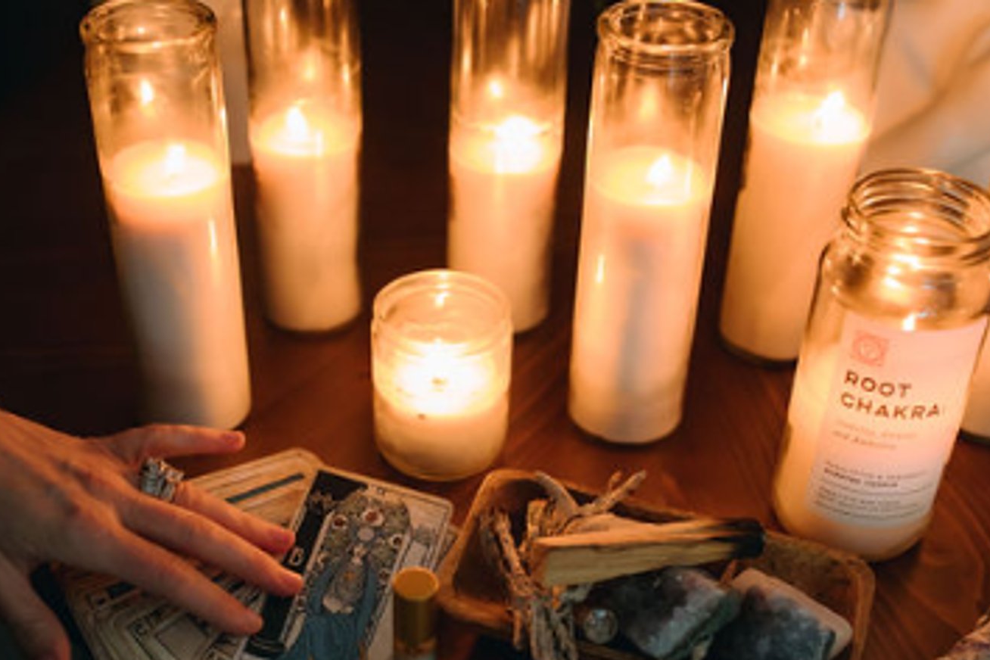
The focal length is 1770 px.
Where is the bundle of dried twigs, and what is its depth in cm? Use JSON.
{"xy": [587, 561], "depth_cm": 73.8}
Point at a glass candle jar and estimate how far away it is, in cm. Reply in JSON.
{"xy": [886, 359], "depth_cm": 74.5}
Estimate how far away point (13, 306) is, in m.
0.976
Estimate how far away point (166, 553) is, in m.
0.774
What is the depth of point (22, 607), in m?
0.764
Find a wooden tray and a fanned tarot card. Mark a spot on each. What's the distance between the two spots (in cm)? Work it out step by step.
Wooden tray: pixel (779, 557), depth ≈ 78.1 cm
Fanned tarot card: pixel (341, 598), depth ≈ 79.8 cm
Difference across the image ≈ 19.5 cm
Depth difference = 79.8 − 78.1 = 1.7 cm
Total distance = √(difference across the image² + depth difference²) = √(19.5² + 1.7²) = 19.6 cm
